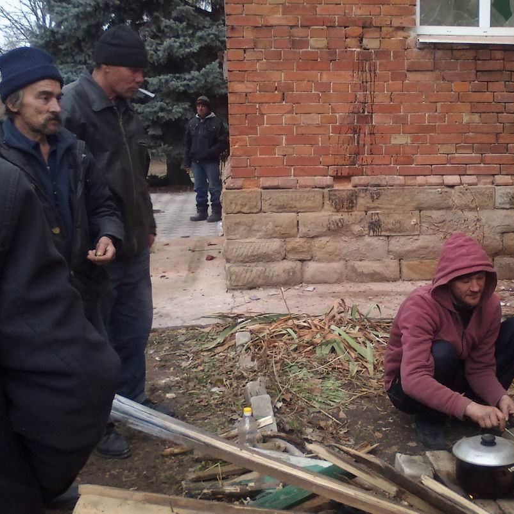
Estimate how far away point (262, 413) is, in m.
4.379
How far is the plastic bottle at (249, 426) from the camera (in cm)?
395.3
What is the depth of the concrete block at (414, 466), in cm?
368.8
